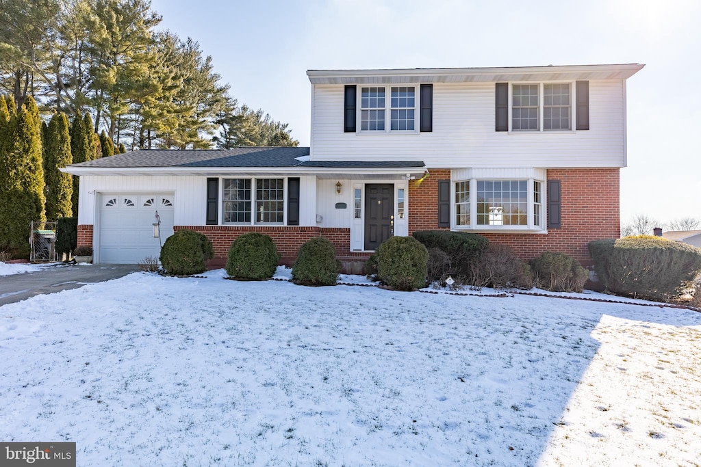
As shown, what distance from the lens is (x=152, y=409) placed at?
3.09 m

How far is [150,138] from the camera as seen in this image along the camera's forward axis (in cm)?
2642

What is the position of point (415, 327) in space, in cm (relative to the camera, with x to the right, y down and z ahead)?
(92, 134, 533)

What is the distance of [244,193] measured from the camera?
1127 centimetres

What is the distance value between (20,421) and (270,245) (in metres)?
6.29

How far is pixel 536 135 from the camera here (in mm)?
10727

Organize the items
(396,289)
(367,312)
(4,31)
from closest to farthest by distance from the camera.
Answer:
(367,312) < (396,289) < (4,31)

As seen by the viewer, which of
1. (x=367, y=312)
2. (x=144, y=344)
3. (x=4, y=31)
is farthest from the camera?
(x=4, y=31)

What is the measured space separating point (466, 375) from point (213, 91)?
31248mm

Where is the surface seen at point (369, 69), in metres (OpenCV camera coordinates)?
(0.53, -4.65, 10.59)

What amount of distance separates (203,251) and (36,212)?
8102 millimetres

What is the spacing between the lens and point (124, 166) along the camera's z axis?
1091cm

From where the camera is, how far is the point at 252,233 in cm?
912

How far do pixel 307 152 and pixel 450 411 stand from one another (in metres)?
10.9

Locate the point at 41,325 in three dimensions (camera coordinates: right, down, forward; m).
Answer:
(-4.03, 1.20, 4.87)

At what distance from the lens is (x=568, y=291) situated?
352 inches

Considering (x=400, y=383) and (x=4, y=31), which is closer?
(x=400, y=383)

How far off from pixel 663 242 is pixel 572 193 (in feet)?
8.49

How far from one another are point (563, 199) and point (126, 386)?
11.3m

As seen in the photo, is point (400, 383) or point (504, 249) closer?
point (400, 383)

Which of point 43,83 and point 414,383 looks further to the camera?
point 43,83

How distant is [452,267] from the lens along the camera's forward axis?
30.1 feet

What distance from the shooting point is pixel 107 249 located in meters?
11.8
